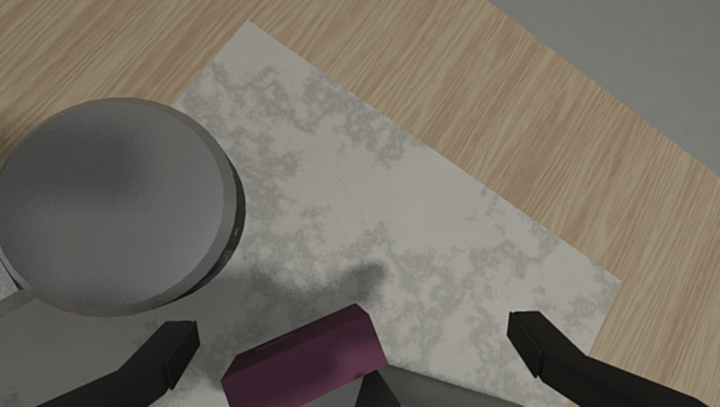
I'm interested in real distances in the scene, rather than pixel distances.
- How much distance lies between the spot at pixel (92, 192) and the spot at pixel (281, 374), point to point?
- Approx. 9.8 centimeters
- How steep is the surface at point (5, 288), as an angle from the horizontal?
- Approx. 0°
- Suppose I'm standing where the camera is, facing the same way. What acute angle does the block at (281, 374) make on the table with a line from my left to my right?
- Approx. 22°
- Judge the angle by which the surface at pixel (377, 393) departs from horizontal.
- Approx. 90°
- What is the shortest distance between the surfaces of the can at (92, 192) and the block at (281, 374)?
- Approx. 3.4 centimeters
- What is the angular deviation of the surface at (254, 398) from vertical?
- Approx. 90°
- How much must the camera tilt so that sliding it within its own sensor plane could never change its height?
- Approx. 13°
